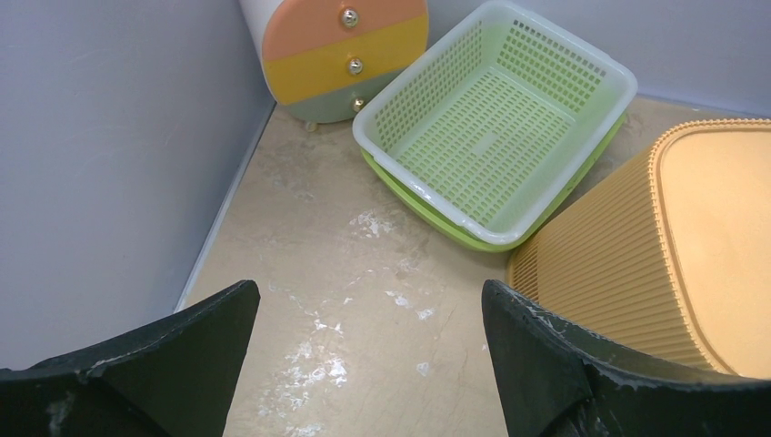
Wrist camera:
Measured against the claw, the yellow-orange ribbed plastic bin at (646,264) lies right.
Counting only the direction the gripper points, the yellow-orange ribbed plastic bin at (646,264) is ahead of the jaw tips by 85 millimetres.
